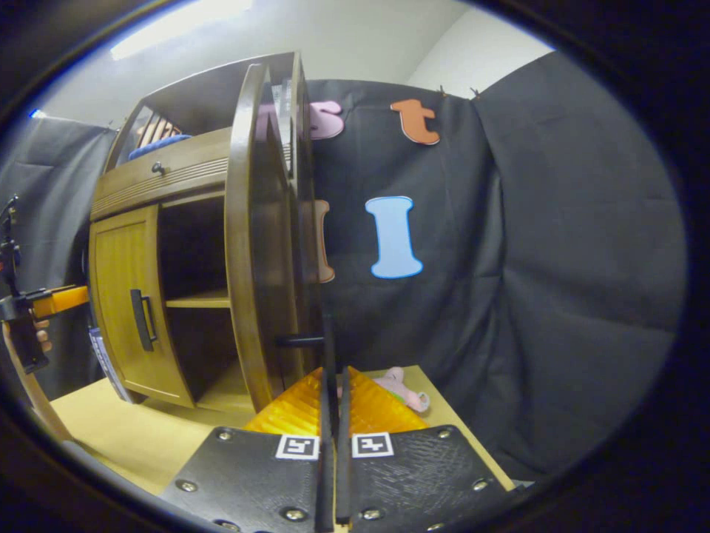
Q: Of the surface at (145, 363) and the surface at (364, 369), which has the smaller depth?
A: The surface at (145, 363) is closest.
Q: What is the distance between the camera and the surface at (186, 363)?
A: 38.7 cm.
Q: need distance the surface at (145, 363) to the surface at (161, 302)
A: They're about 19.8 cm apart.
